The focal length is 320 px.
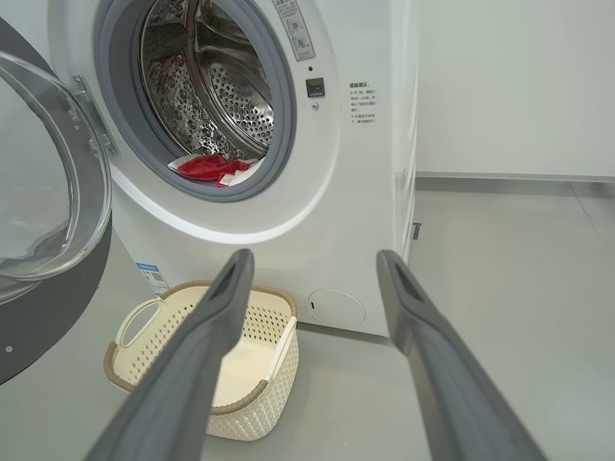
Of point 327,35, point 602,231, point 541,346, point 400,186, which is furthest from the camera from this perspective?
point 602,231

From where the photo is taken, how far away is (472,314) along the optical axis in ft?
2.114

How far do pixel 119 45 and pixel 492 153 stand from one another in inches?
36.23

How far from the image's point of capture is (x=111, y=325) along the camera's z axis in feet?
2.507

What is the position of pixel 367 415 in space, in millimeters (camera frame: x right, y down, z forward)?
(97, 301, 497)

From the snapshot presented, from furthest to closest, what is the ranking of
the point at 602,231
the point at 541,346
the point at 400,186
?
the point at 602,231, the point at 541,346, the point at 400,186

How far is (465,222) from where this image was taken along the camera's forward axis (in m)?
0.918

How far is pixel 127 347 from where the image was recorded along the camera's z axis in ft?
1.664

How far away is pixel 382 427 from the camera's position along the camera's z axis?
48.0 centimetres

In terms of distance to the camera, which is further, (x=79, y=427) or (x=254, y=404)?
(x=79, y=427)

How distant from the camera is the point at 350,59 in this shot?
35.9 cm

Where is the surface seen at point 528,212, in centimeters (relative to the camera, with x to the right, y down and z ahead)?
(63.0, -5.2, 91.9)

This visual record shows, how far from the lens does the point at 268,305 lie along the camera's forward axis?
0.592 m

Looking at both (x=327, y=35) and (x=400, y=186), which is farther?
(x=400, y=186)

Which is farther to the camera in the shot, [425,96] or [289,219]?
[425,96]

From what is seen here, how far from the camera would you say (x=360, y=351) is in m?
0.604

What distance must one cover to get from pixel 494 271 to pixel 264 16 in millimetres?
693

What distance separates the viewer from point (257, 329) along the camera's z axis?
2.069 ft

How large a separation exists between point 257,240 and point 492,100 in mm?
733

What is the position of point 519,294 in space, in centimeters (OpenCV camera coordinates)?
(45.3, 13.6, 67.3)

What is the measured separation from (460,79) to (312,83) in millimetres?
626

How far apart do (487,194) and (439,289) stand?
19.16 inches

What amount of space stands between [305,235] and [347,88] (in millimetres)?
222
